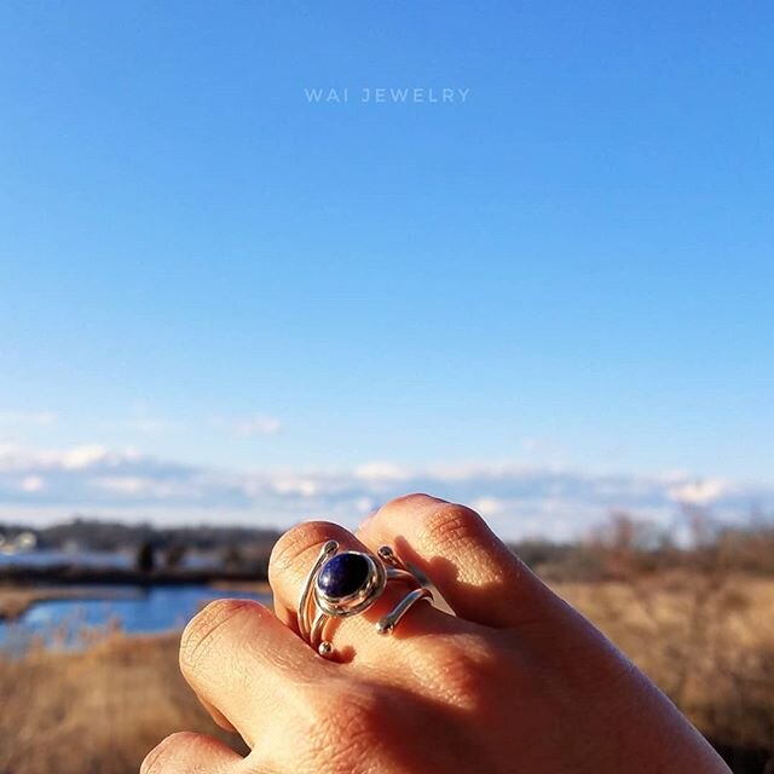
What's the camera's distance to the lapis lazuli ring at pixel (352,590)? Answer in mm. About 303 millimeters.
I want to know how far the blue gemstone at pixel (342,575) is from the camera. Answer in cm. About 31 centimeters.
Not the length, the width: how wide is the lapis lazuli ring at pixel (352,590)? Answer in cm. About 2 centimeters.
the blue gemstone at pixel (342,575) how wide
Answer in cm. About 1 centimeter.
